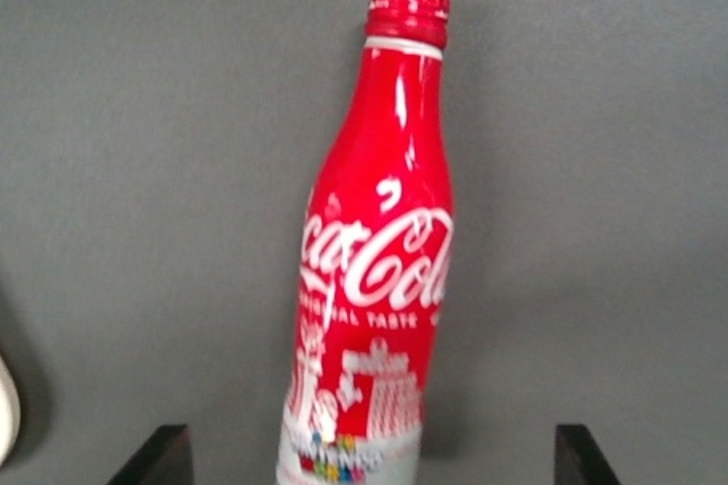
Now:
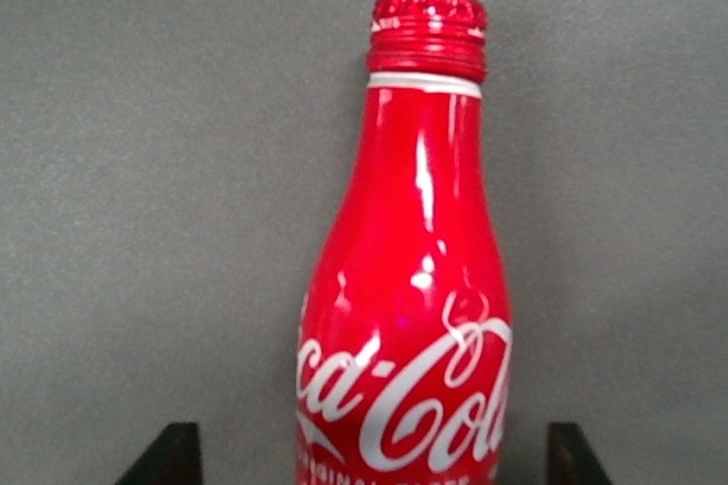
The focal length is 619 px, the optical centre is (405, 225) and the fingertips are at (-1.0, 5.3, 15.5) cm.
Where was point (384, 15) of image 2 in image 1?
out of view
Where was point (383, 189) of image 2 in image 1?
[371, 116]
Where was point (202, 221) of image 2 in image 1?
[233, 139]
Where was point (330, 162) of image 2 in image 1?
[332, 101]
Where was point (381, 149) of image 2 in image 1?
[372, 89]
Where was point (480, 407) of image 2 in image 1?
[427, 269]
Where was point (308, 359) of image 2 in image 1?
[312, 231]
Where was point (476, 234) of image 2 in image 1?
[432, 152]
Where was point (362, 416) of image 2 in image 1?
[347, 267]
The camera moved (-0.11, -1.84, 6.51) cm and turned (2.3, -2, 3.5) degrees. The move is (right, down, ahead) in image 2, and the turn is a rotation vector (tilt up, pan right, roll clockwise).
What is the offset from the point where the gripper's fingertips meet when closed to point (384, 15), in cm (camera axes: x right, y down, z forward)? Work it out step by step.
Same point in image 1: out of view, so can't triangulate
Depth by eye ≈ 13.8 cm
Right of the camera = (x − centre x) × depth ÷ focal length = (384 − 405) × 13.8 ÷ 619 = -0.5 cm
Down from the camera = (y − centre y) × depth ÷ focal length = (15 − 225) × 13.8 ÷ 619 = -4.7 cm
Offset = (right, down, depth) − fingertips = (-0.5, -4.7, 13.8) − (-1.0, 5.3, 15.5) = (0.5, -10.0, -1.7) cm
Between the fingers? no
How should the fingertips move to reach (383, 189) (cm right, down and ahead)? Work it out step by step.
Same point in image 1: (371, 116)
Lens distortion: small
With the camera's turn undone = (371, 116) rotated by (-2.3, 2, -3.5) degrees = (387, 143)
Disparity in y = 143 − 189 = -46 px
Pixels from centre = 143 − 225 = -82 px
Depth = (focal length × move down − pixels from centre × move ahead) ÷ disparity = (619 × (-1.84) − (-82) × 6.51) ÷ (-46) = (-1138.96 − (-533.82)) ÷ (-46) = -605.14 ÷ (-46) = 13.2 cm
Right of the camera = (x − centre x) × depth ÷ focal length = (383 − 405) × 13.2 ÷ 619 = -0.5 cm
Down from the camera = (y − centre y) × depth ÷ focal length = (189 − 225) × 13.2 ÷ 619 = -0.8 cm
Offset = (right, down, depth) − fingertips = (-0.5, -0.8, 13.2) − (-1.0, 5.3, 15.5) = (0.5, -6.1, -2.3) cm
Between the fingers? no
